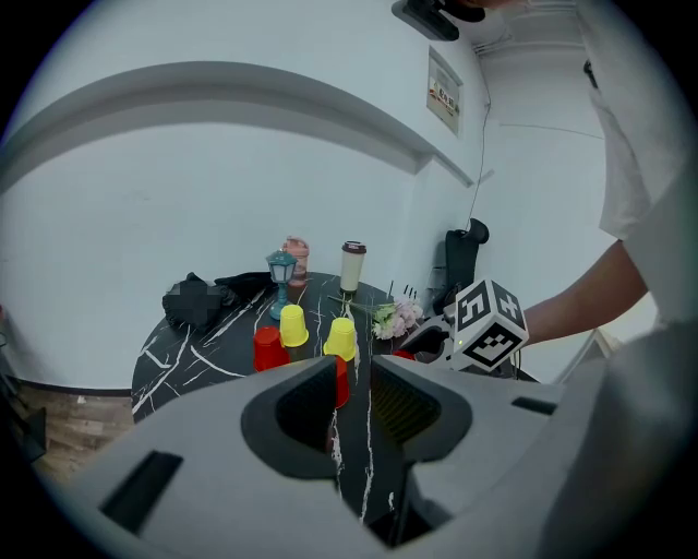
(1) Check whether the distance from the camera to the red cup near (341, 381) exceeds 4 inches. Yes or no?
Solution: Yes
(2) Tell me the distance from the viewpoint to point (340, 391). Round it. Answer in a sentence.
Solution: It's roughly 9 inches from the lens.
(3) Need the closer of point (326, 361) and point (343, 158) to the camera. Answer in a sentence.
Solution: Point (326, 361) is nearer the lens.
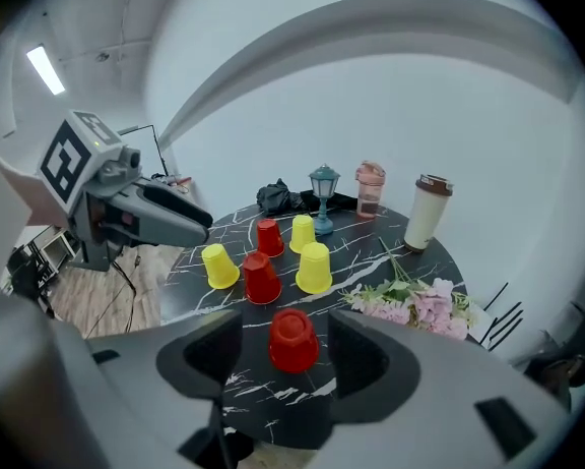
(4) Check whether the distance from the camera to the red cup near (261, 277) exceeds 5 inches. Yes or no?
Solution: Yes
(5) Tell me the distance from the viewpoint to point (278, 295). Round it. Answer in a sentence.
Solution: It's roughly 11 inches from the lens.
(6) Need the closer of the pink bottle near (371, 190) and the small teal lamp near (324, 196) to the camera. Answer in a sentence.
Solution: The small teal lamp is nearer the lens.
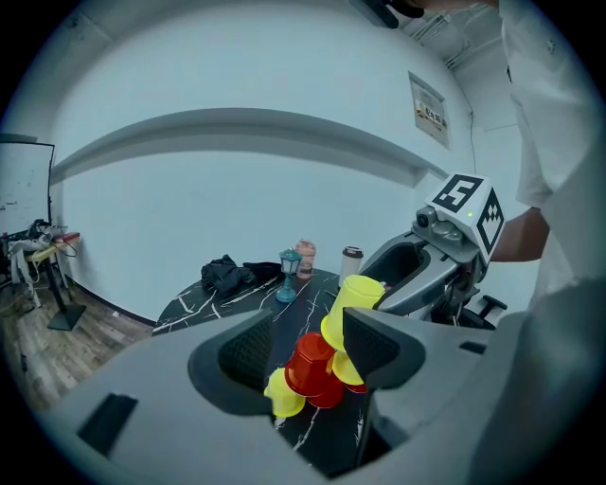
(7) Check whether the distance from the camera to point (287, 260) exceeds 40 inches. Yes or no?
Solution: No
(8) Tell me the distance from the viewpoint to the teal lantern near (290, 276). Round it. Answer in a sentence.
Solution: It's roughly 19 inches from the lens.
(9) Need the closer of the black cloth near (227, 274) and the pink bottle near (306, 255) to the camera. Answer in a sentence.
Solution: The black cloth is nearer the lens.
